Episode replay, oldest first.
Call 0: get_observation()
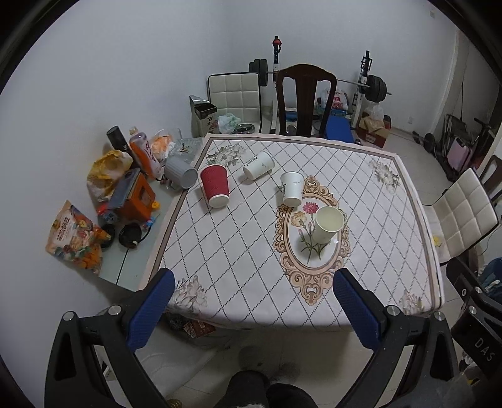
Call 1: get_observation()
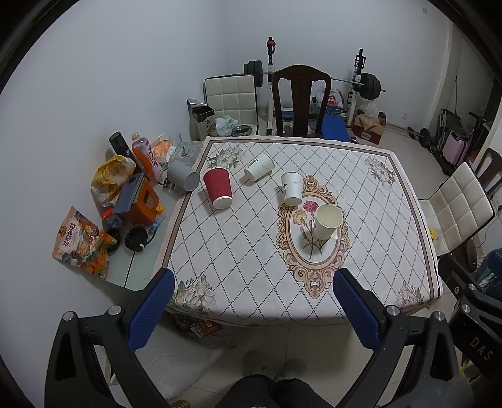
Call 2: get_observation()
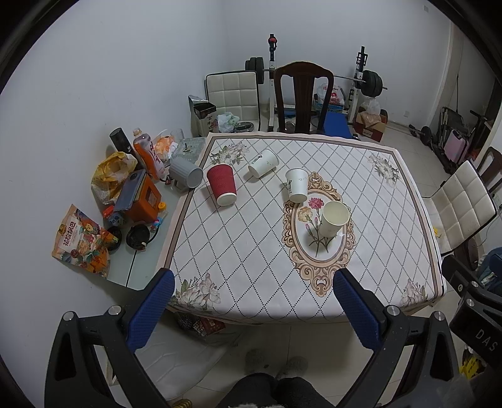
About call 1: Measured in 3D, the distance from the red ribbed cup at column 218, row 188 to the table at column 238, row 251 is 19.5 centimeters.
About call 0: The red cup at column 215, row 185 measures 7.9 centimeters across.
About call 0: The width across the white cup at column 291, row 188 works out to 6.2 centimeters.
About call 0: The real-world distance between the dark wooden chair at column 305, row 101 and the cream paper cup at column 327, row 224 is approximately 107.8 centimeters.
